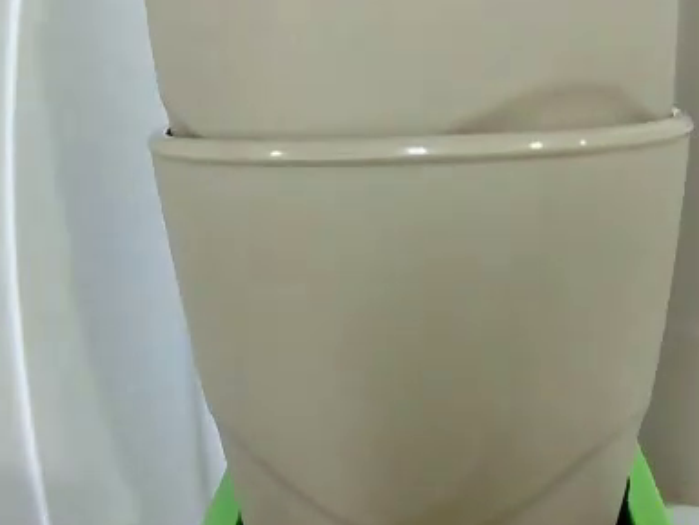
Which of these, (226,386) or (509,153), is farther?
(226,386)

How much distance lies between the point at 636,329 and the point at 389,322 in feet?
0.11

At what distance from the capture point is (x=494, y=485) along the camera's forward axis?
81 mm

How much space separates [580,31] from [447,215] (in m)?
0.02

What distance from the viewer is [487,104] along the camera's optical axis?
63 mm

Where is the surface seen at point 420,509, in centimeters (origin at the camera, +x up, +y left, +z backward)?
(-3.2, -0.9, -8.2)

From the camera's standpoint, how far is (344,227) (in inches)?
2.59

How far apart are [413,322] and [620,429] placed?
0.04m

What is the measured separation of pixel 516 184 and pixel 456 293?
1.3 centimetres

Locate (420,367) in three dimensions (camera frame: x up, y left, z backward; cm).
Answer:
(-1.2, -0.8, -7.2)

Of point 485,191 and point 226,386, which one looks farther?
point 226,386

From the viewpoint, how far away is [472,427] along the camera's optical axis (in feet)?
0.25

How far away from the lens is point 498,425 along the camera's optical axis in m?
0.08

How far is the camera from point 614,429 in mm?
85

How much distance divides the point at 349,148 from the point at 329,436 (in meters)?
0.04

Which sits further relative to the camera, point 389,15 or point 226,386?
point 226,386

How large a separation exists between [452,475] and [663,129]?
49 mm

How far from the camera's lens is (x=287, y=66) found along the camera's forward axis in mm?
62

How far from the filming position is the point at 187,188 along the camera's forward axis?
7.2cm

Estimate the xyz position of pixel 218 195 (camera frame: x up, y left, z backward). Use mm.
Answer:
(7, 14, -69)

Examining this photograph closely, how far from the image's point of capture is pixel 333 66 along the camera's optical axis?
61mm
